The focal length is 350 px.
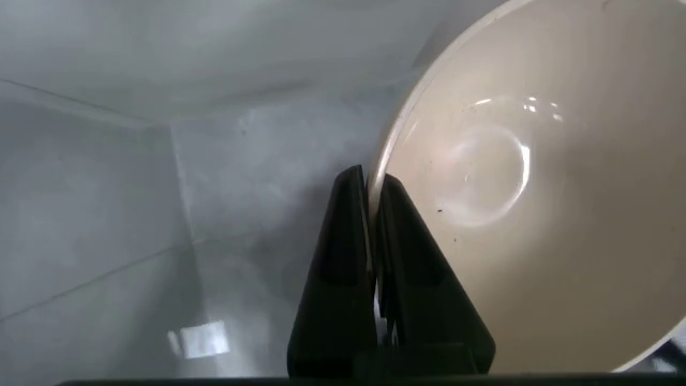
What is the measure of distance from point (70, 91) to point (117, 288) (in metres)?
0.266

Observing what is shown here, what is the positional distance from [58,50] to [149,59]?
0.207ft

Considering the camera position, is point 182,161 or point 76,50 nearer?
point 76,50

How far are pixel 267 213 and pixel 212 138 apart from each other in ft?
0.585

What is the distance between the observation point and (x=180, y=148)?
672 mm

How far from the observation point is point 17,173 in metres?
0.352

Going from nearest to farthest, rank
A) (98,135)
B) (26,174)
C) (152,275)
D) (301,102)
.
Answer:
(26,174), (98,135), (152,275), (301,102)

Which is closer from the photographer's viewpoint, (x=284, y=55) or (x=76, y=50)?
(x=76, y=50)

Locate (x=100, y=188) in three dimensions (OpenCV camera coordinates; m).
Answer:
(-0.325, -0.010, 0.468)

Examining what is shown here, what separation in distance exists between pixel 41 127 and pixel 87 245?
146 millimetres

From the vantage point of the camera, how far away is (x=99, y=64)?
0.972 ft

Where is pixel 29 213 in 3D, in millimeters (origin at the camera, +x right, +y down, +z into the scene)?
(-323, 19, 358)

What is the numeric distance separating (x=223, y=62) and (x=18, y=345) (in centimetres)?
33.2

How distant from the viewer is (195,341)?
650 millimetres

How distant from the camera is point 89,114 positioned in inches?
17.05

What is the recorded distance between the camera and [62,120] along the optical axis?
416 millimetres

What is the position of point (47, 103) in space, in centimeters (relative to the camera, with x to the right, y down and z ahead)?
(-30.8, -9.7, 36.3)

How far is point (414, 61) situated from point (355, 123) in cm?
22.3

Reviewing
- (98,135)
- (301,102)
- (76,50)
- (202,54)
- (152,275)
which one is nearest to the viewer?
(76,50)

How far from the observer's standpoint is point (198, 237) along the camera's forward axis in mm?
689

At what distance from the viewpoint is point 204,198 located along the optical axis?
0.682m

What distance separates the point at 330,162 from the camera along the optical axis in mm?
683

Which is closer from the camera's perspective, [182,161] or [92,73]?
[92,73]
